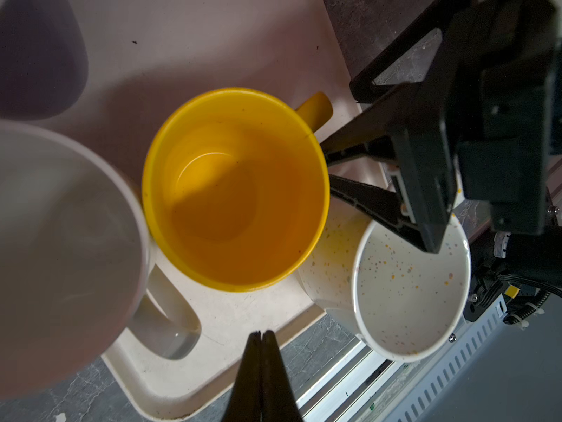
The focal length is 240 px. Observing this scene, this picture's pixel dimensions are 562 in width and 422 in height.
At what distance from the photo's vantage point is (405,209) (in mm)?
112

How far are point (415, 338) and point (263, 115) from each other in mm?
156

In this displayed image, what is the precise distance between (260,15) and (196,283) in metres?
0.216

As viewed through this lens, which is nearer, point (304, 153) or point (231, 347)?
point (304, 153)

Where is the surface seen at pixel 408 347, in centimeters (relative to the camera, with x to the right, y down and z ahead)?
(7.6, 7.7, 15.0)

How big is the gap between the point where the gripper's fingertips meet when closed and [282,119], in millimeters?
90

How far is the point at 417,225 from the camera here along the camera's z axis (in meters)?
0.112

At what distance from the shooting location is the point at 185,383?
0.185 meters

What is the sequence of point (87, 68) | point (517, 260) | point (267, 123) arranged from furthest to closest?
point (517, 260) → point (87, 68) → point (267, 123)

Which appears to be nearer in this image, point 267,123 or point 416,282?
point 267,123

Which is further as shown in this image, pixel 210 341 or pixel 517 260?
pixel 517 260

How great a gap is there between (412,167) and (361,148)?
0.95 inches

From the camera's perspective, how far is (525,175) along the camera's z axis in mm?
82

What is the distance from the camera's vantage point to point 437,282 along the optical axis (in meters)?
0.172

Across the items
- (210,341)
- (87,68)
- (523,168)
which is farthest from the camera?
(210,341)

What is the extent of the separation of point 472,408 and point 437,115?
40.4cm

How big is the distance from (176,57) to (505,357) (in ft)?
1.649

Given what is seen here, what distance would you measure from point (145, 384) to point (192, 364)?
0.118 feet

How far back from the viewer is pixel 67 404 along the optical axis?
15.7 centimetres

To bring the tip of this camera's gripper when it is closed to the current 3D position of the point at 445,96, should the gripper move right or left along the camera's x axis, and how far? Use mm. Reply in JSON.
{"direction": "right", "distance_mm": 58}

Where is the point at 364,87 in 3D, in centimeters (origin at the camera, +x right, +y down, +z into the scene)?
(6.2, -8.7, 18.3)

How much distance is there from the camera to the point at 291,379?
0.735 feet

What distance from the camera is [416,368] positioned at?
28.0 centimetres

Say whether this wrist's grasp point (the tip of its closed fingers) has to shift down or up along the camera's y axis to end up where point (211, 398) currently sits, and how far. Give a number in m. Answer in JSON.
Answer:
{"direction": "down", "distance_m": 0.090}

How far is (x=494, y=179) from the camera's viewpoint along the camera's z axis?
0.088 metres

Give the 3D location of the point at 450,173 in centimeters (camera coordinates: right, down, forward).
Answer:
(5.7, -1.2, 8.5)

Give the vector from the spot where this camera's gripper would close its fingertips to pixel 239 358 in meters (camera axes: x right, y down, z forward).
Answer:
(-0.028, 0.068, 0.105)
